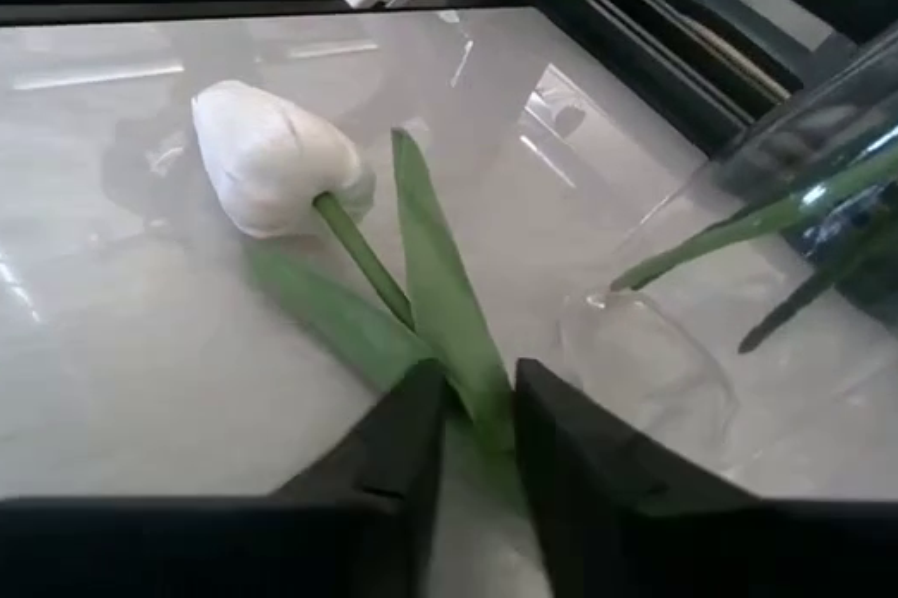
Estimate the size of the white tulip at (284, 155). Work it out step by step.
Physical size ≈ 3.2 cm
Edge pixels: (266, 91), (307, 233)
Apparent size = √((307 - 266)² + (233 - 91)²) = 148 px
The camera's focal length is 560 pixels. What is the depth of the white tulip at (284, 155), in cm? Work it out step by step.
Distance from the camera = focal length · physical size / apparent size = 560 · 3.2 / 148 = 12.1 cm
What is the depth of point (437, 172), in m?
0.170
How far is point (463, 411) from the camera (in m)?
0.114
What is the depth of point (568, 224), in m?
0.176
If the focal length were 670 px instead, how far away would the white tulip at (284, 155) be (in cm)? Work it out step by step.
Distance from the camera = focal length · physical size / apparent size = 670 · 3.2 / 148 = 14.5 cm
